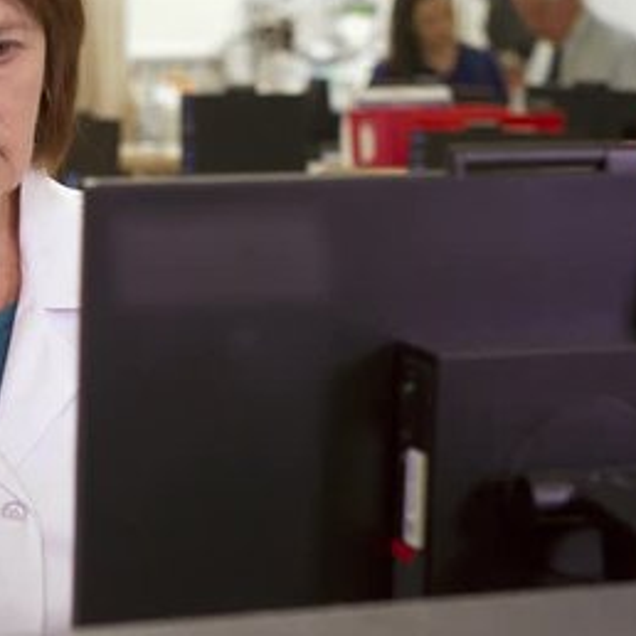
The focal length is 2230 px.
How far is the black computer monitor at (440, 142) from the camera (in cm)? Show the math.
Endpoints: (410, 146), (507, 137)
Real span ≈ 21.9 cm
Span in pixels = √((507 - 410)² + (146 - 137)²) = 97 px
Distance = focal length × real span / span in pixels = 2230 × 21.9 / 97 = 503.5 cm
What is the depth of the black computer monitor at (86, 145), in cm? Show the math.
Endpoints: (79, 113), (79, 184)
Real span ≈ 19.8 cm
Span in pixels = 184 - 113 = 71 px
Distance = focal length × real span / span in pixels = 2230 × 19.8 / 71 = 621.9 cm
